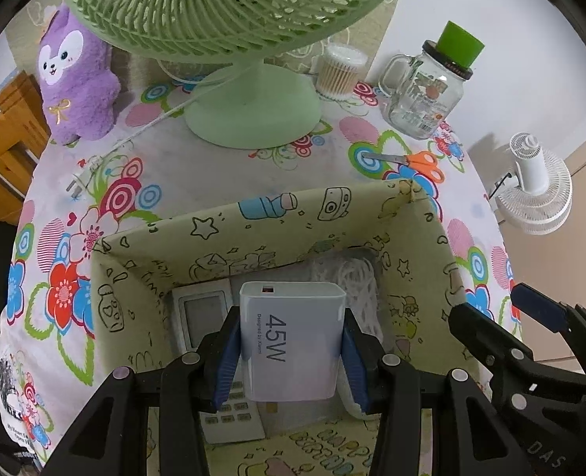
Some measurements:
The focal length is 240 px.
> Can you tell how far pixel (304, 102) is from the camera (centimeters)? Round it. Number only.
27
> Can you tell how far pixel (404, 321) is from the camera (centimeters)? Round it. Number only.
16
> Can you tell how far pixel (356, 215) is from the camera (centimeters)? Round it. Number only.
14
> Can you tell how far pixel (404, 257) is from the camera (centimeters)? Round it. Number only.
16
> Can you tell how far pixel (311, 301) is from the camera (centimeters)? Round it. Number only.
10
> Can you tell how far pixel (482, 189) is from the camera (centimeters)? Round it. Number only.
30
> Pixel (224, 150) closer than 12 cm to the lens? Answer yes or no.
no
